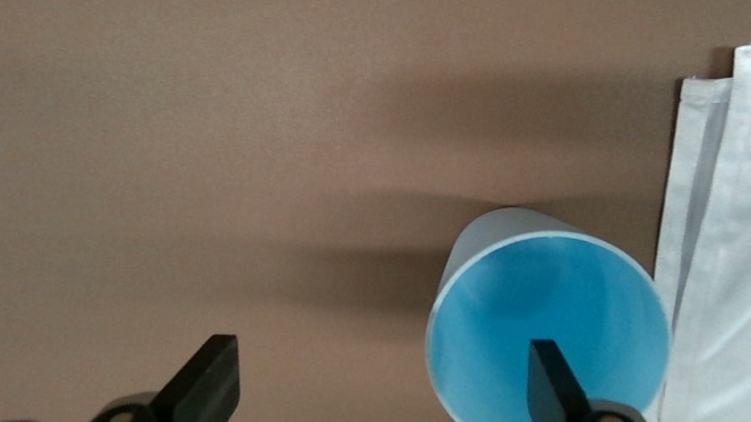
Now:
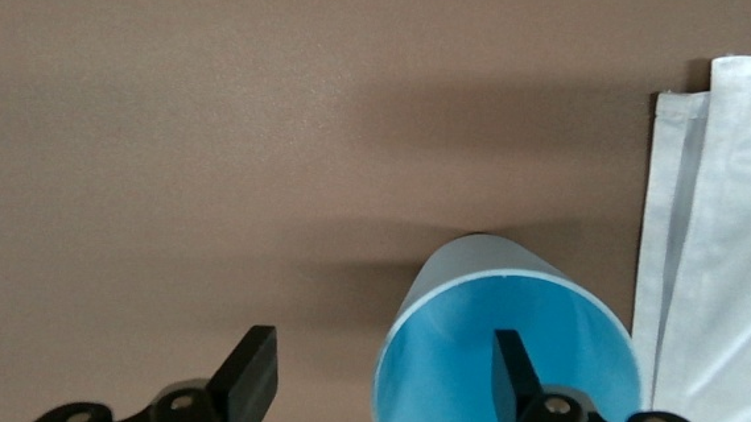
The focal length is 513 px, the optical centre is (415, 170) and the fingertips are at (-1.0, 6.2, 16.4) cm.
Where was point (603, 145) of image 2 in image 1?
[630, 127]
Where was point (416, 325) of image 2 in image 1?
[452, 289]
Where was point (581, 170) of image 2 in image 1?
[608, 150]
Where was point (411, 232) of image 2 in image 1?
[443, 205]
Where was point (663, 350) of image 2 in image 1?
[679, 318]
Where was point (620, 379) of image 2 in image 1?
[649, 343]
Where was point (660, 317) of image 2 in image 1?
[678, 288]
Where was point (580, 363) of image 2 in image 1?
[609, 329]
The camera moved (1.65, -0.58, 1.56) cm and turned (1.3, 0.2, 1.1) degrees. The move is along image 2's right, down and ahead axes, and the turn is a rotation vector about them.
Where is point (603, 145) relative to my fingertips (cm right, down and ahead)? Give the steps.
In image 1: (630, 127)
Lens distortion: small
With the camera's turn undone = (630, 127) rotated by (-1.3, -0.2, -1.1) degrees = (627, 135)
Disparity in x = 627 - 603 = 24 px
Pixels from centre = 627 - 415 = 212 px
Depth = (focal length * move right - pixels from centre * move ahead) / disparity = (513 * 1.65 - 212 * 1.56) / 24 = (846.45 - 330.72) / 24 = 515.73 / 24 = 21.5 cm
Right of the camera = (x - centre x) * depth / focal length = (603 - 415) * 21.5 / 513 = 7.9 cm
Down from the camera = (y - centre y) * depth / focal length = (145 - 170) * 21.5 / 513 = -1.0 cm
Offset = (right, down, depth) - fingertips = (7.9, -1.0, 21.5) - (-1.0, 6.2, 16.4) = (8.9, -7.2, 5.1) cm
Would the fingertips close on that exact spot? no
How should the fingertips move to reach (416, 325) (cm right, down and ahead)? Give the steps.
In image 1: (452, 289)
Lens distortion: small
With the camera's turn undone = (452, 289) rotated by (-1.3, -0.2, -1.1) degrees = (453, 301)
Disparity in x = 453 - 416 = 37 px
Pixels from centre = 453 - 415 = 38 px
Depth = (focal length * move right - pixels from centre * move ahead) / disparity = (513 * 1.65 - 38 * 1.56) / 37 = (846.45 - 59.28) / 37 = 787.17 / 37 = 21.3 cm
Right of the camera = (x - centre x) * depth / focal length = (416 - 415) * 21.3 / 513 = 0.0 cm
Down from the camera = (y - centre y) * depth / focal length = (325 - 170) * 21.3 / 513 = 6.4 cm
Offset = (right, down, depth) - fingertips = (0.0, 6.4, 21.3) - (-1.0, 6.2, 16.4) = (1.0, 0.2, 4.9) cm
Would the fingertips close on that exact spot? no
